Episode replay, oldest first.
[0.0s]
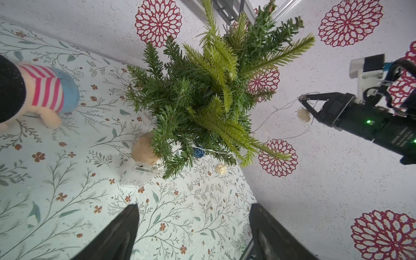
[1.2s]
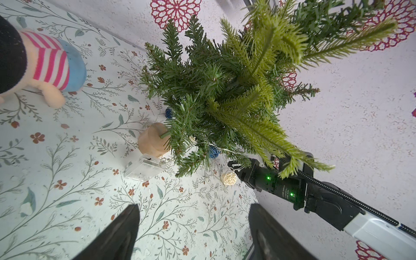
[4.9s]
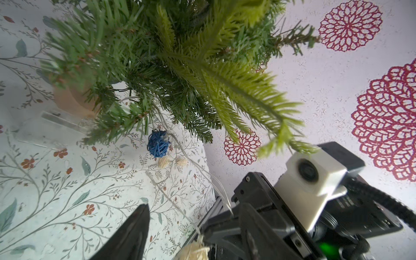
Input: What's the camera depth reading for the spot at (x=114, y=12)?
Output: 10.5 cm
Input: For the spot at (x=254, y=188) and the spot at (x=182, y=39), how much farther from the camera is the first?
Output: 3.5 cm
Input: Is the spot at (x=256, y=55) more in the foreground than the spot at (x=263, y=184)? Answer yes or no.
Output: yes
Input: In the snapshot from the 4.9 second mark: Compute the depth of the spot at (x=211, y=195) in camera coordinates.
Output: 61.5 cm
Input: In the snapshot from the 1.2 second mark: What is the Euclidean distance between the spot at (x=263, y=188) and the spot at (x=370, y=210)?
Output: 19.0 cm
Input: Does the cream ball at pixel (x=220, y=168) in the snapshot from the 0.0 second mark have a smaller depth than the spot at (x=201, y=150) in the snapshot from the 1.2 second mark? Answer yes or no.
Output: no
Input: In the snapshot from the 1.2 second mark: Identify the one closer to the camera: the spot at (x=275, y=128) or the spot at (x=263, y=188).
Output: the spot at (x=275, y=128)
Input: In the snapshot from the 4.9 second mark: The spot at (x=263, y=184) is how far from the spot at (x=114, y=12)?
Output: 20.8 cm
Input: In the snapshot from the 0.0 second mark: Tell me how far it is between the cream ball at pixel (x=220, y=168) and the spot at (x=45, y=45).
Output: 62.1 cm
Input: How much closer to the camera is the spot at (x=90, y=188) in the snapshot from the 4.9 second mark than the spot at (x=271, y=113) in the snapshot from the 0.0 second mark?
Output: 48.9 cm
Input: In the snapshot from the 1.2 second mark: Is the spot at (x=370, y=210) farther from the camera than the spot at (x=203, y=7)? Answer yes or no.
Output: no
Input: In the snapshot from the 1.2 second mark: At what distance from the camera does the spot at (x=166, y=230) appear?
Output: 31.3 cm
